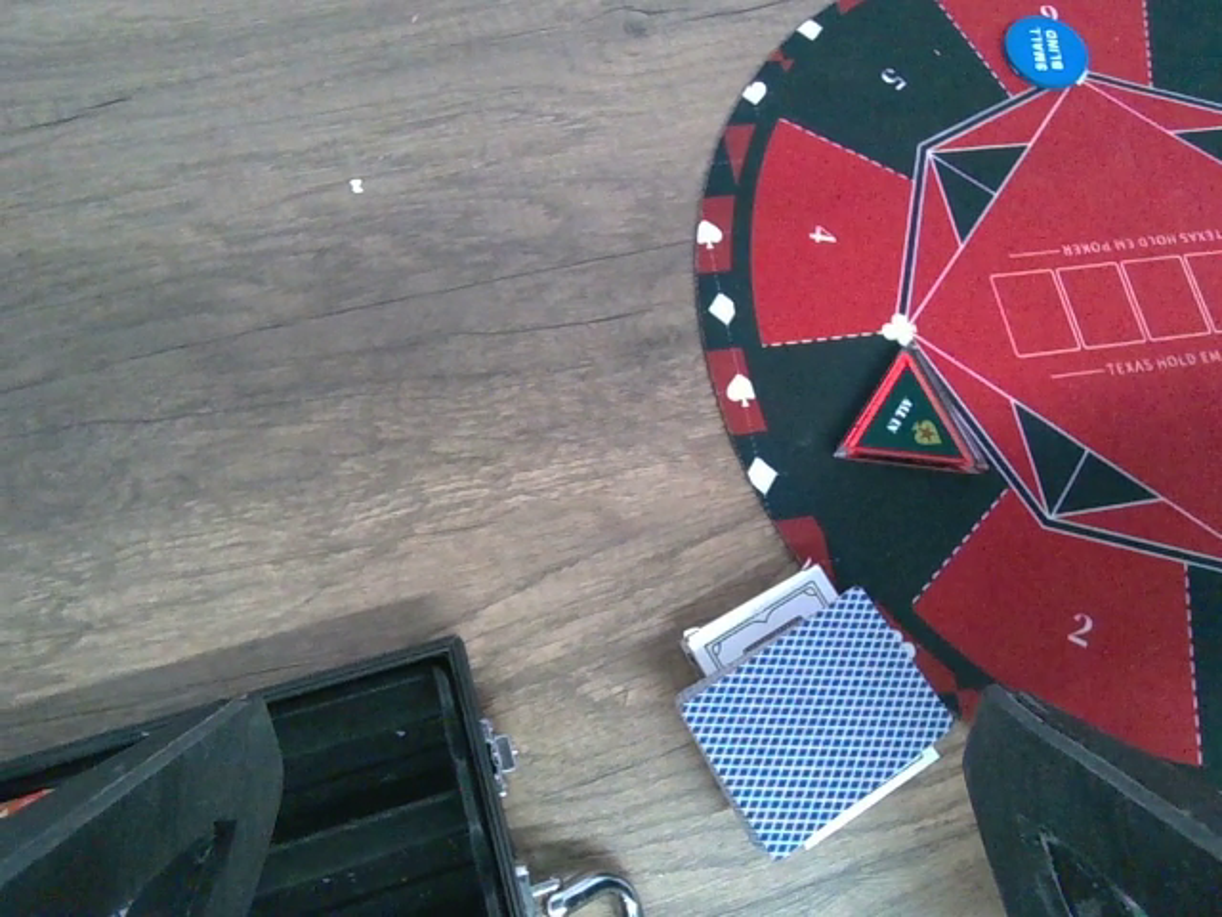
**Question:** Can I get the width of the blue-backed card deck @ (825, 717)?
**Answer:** That'd be about 0.085 m.

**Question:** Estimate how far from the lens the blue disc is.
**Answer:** Somewhere near 0.423 m.

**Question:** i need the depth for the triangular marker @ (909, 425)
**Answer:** About 0.347 m.

